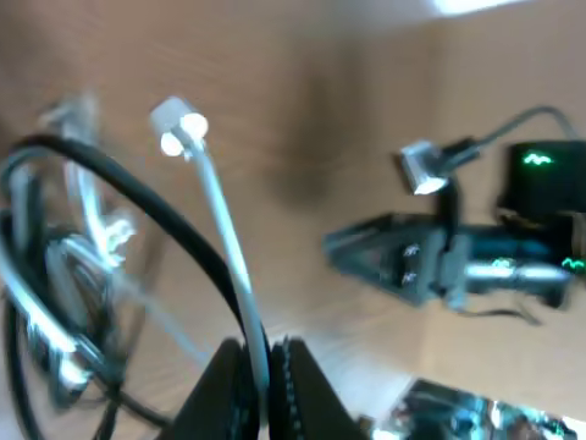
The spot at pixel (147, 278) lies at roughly 27 centimetres from the camera.
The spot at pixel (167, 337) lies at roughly 30 centimetres from the camera.
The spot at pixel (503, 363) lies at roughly 88 centimetres from the camera.
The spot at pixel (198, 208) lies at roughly 31 centimetres from the camera.
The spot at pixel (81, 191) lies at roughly 23 centimetres from the camera.
